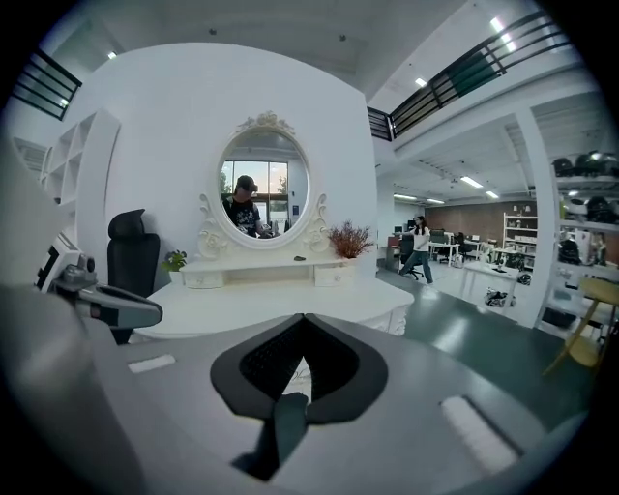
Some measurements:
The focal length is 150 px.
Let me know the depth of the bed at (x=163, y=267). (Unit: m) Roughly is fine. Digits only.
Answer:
bed not visible
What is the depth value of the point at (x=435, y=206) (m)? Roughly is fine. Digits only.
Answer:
4.09
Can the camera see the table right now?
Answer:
yes
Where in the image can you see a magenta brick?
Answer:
no magenta brick in view
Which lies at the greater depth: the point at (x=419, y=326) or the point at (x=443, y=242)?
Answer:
point at (x=443, y=242)
